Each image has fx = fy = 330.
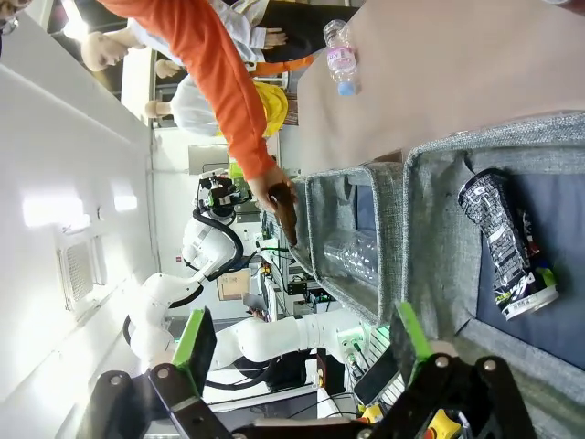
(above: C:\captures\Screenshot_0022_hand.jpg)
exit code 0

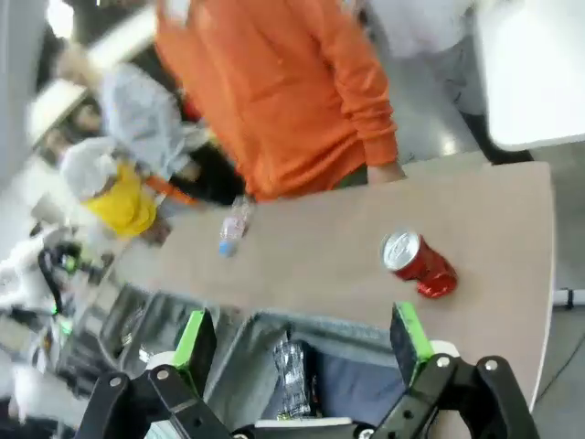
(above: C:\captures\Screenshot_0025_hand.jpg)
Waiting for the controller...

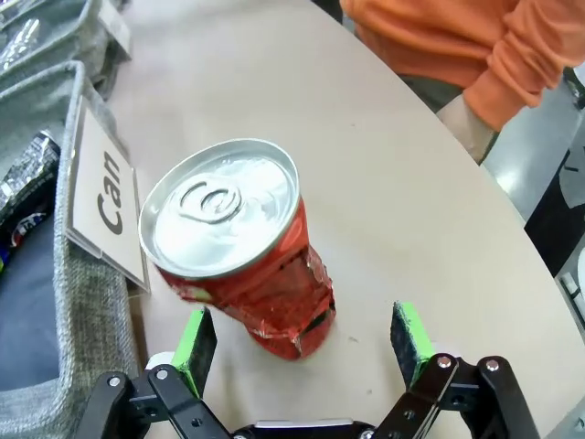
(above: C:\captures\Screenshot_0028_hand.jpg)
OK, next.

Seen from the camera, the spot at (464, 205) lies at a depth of 24 cm.
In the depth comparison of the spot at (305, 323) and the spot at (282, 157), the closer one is the spot at (282, 157).
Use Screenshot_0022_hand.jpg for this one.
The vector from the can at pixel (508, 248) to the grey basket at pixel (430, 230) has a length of 12 cm.
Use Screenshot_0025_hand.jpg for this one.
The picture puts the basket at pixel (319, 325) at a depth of 40 cm.
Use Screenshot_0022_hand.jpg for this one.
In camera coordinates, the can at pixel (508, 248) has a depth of 23 cm.
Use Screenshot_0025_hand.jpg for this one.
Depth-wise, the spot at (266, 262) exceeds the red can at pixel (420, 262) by 36 cm.
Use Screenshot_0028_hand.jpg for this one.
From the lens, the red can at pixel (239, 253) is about 9 cm away.
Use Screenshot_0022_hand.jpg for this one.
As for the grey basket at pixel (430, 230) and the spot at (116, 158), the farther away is the spot at (116, 158).
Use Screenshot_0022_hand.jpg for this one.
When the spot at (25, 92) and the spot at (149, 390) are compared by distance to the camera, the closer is the spot at (149, 390).
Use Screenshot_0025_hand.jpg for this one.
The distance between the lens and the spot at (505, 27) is 69 cm.
